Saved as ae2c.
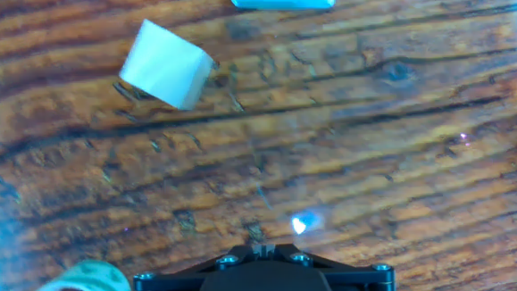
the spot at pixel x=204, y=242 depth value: 367mm
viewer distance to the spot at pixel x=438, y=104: 353mm
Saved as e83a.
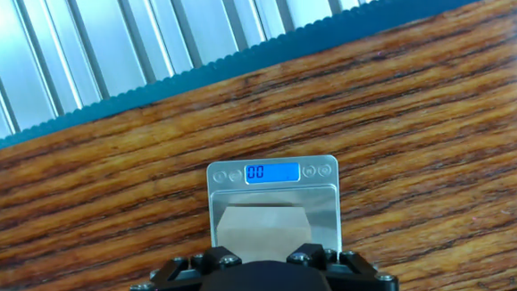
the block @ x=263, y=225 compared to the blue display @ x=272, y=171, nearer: the block
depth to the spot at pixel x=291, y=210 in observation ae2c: 364mm
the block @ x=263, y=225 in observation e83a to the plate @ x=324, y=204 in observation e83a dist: 96mm
